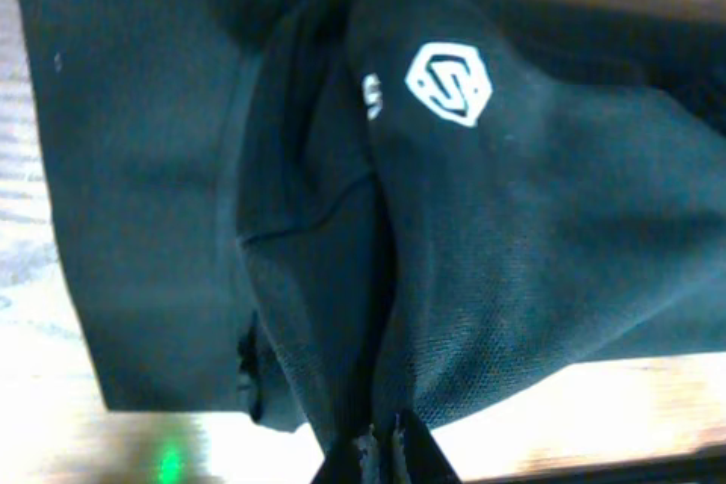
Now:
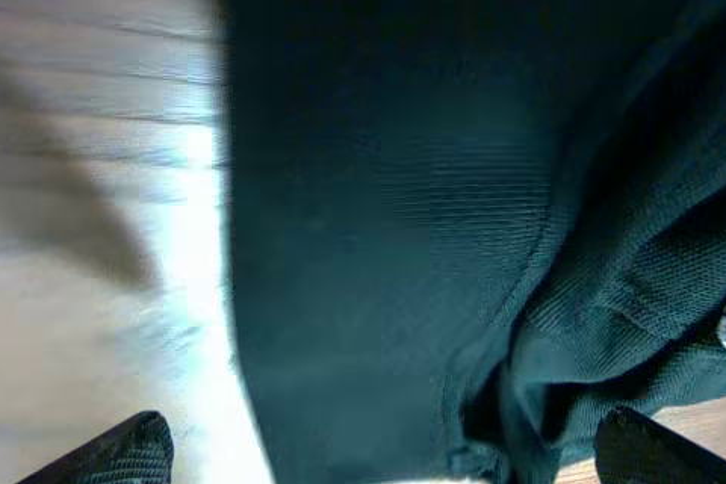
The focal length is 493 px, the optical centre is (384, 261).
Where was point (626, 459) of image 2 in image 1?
on the gripper
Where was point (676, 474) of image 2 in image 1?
on the gripper
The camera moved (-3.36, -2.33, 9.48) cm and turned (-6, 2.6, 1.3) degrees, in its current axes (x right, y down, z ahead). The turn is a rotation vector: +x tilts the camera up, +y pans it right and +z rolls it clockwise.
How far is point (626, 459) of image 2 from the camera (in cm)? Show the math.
Same point in image 1: it moves with the camera, so can't triangulate
Estimated depth ≈ 8.4 cm
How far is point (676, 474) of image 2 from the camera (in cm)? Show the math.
Same point in image 1: it moves with the camera, so can't triangulate
Estimated depth ≈ 7.1 cm
